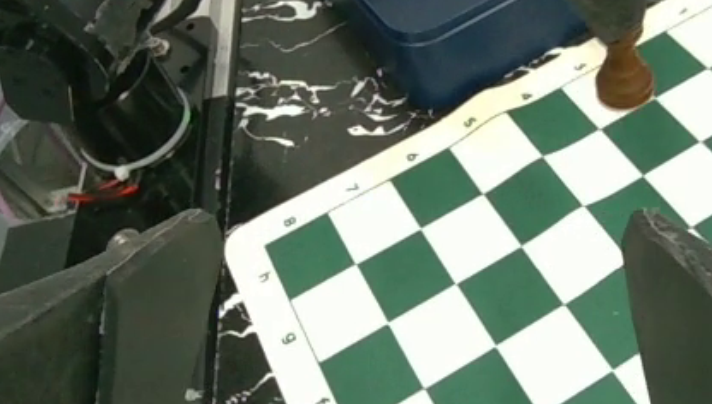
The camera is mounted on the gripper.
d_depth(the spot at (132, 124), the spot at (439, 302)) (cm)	5.8
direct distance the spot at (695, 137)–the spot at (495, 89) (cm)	11.2
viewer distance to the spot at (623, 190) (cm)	36.0
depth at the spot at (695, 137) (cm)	36.5
